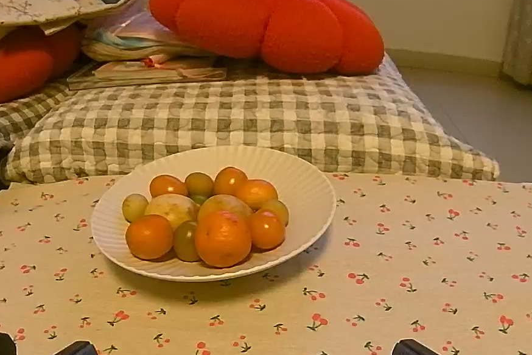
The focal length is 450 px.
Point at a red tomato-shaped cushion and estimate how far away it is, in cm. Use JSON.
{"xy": [270, 16], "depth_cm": 54.8}
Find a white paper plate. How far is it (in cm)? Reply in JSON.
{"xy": [301, 184], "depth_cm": 41.9}
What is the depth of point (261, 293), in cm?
35.3
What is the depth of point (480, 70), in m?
2.121
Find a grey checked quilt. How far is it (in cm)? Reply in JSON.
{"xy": [364, 123], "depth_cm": 49.7}
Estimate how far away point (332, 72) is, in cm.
61.7
